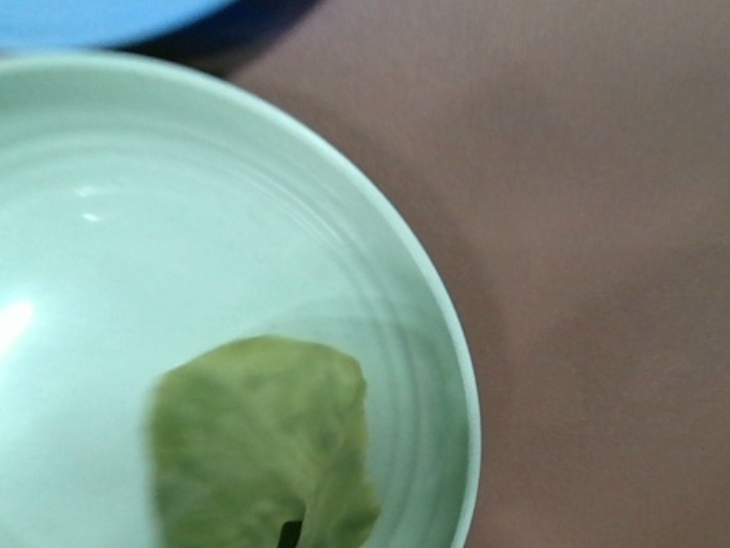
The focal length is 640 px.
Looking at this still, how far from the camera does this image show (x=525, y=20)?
0.18 meters

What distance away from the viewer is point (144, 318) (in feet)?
0.59

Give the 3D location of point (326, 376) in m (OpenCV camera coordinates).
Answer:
(-0.009, 0.024, 0.150)

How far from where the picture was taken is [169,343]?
0.593ft

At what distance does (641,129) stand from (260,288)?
4.58 inches

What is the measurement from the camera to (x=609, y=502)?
200 mm

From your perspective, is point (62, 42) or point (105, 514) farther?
point (105, 514)

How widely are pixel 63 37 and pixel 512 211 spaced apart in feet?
0.41

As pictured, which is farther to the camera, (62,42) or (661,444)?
(661,444)

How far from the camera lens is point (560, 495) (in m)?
0.20

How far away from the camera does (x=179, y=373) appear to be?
16.8 cm

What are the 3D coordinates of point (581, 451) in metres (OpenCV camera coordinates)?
(0.068, 0.056, 0.198)

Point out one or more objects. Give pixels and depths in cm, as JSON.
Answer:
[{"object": "green ruffled lettuce leaf", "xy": [262, 457], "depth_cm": 15.8}]

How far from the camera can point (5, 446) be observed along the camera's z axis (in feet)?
0.60

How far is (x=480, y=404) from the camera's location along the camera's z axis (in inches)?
7.70

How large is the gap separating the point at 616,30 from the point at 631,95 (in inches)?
0.70

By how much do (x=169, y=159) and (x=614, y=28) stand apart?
126mm

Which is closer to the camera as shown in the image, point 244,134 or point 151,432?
point 244,134
